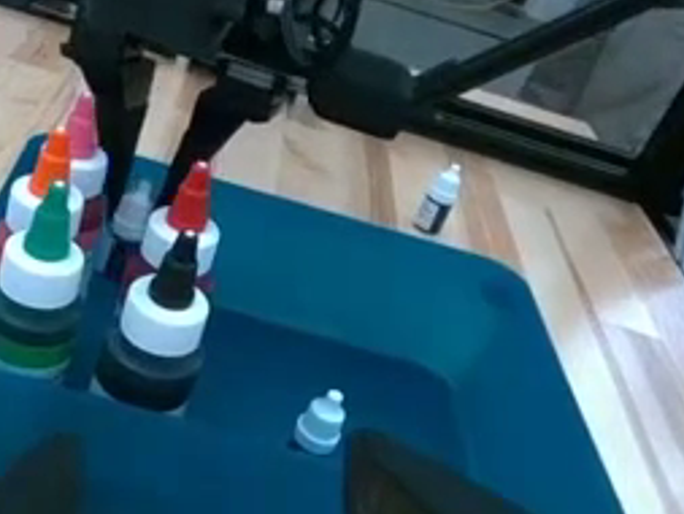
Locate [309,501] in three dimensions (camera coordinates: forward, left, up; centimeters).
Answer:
(30.2, 1.2, -8.4)

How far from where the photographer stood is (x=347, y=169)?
26.92 inches

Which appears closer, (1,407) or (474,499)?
(474,499)

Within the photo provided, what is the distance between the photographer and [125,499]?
0.302 metres

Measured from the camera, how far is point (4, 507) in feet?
0.249

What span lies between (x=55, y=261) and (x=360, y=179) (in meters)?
0.420

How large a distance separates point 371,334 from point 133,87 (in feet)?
0.631

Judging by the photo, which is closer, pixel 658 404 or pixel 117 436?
pixel 117 436

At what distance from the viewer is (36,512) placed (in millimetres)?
76

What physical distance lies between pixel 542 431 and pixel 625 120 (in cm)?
65.7

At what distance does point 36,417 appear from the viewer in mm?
278

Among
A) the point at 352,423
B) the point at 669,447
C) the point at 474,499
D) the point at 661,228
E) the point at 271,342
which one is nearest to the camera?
the point at 474,499

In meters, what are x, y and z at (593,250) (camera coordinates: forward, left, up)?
(0.719, -0.182, 0.003)

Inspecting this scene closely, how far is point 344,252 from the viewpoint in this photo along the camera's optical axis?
0.459 meters

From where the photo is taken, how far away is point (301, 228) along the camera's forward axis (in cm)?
45.1

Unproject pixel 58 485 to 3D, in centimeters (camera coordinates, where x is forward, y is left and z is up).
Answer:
(8.4, 2.9, -2.3)

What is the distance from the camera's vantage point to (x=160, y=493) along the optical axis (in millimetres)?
300

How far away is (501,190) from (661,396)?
241 millimetres

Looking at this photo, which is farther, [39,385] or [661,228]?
[661,228]

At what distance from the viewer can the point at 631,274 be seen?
0.703 meters

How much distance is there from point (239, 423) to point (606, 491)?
15.1cm

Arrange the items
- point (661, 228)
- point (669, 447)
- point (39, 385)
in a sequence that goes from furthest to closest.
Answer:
point (661, 228)
point (669, 447)
point (39, 385)

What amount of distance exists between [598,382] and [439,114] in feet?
1.110
